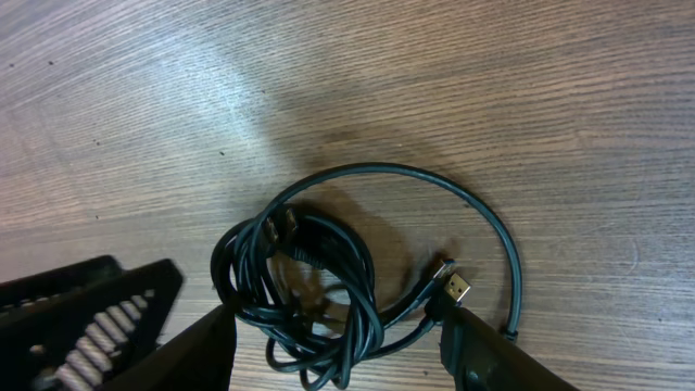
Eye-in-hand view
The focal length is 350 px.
tool tip to the coil located at (x=311, y=277):
0.153 m
lateral move to align with the gold plug located at (x=457, y=288):
Right 0.066 m
fingers to the gold plug located at (x=457, y=288) forward along the gripper's pointing direction:
0.093 m
